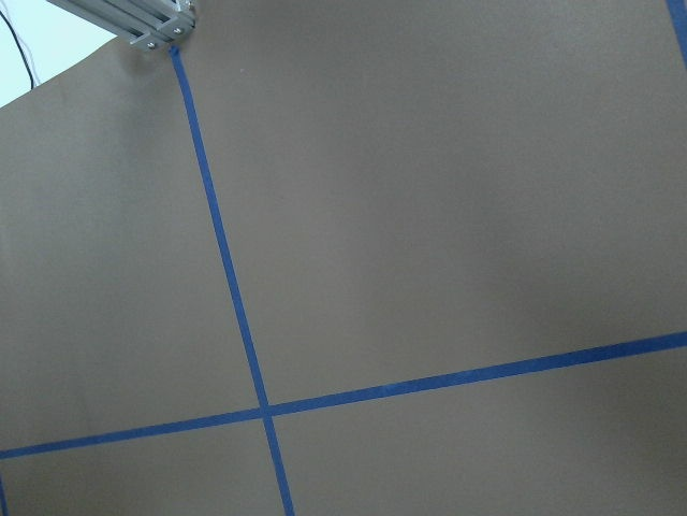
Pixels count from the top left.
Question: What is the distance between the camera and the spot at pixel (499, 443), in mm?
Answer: 386 mm.

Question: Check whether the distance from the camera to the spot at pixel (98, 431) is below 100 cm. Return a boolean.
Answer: True

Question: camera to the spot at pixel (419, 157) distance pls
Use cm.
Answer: 40.3 cm.

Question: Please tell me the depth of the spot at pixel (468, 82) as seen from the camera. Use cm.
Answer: 38.7 cm.

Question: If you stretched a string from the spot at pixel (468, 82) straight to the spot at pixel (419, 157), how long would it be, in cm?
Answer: 6.8 cm.

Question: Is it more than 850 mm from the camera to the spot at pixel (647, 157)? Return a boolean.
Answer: False

